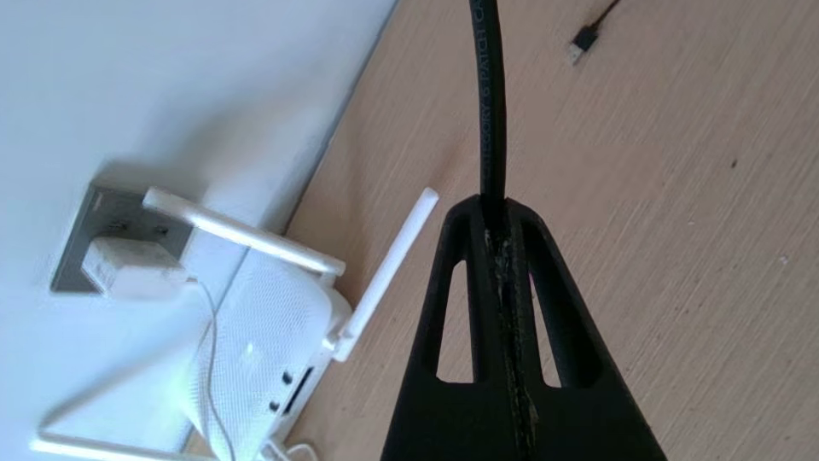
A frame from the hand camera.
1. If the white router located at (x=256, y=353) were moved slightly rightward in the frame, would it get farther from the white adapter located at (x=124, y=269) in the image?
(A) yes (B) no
(A)
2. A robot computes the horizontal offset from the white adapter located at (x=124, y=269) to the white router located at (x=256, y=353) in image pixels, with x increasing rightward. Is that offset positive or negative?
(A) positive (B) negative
(A)
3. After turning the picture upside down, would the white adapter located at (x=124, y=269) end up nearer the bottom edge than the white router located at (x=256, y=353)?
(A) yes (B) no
(A)
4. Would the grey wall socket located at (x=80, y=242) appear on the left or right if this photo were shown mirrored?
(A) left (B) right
(B)
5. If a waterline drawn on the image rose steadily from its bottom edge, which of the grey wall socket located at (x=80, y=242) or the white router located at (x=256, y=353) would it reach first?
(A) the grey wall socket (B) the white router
(B)
